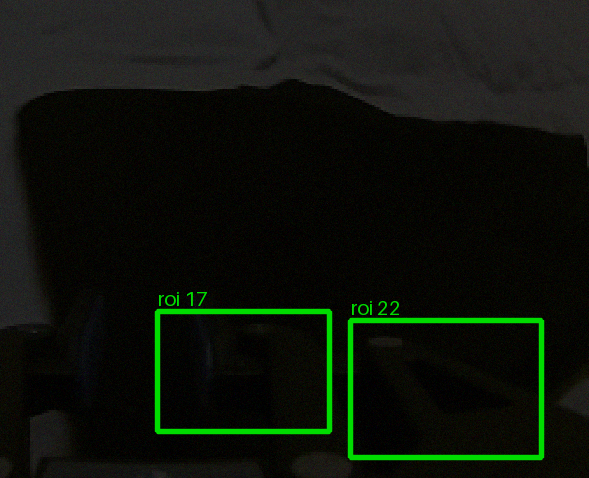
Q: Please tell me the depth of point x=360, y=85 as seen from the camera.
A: 52.4cm
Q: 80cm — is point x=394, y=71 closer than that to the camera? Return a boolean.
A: True
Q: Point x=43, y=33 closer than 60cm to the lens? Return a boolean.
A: True
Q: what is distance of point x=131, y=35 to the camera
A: 41.9cm
